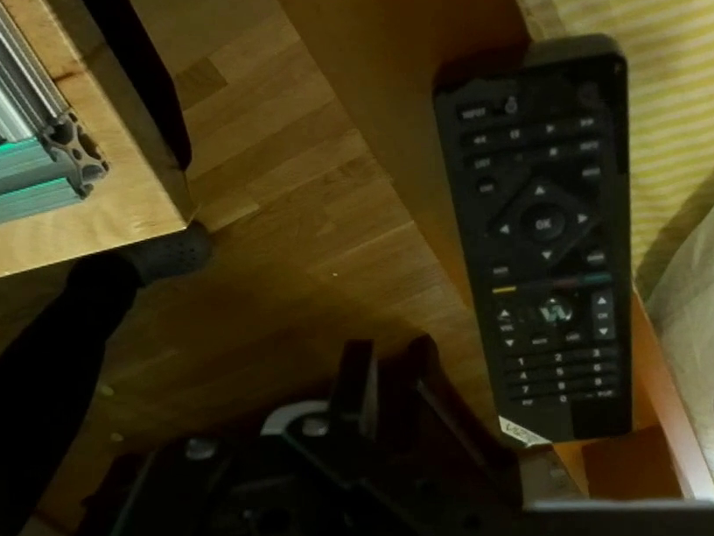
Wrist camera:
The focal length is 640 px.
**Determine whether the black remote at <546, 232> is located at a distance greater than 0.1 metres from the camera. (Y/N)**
Y

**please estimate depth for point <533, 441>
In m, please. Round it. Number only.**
0.26

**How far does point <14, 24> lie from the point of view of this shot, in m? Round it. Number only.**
0.33

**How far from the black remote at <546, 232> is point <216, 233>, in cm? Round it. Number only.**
131

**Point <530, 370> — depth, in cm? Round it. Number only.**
24

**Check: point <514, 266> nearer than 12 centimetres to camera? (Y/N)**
N

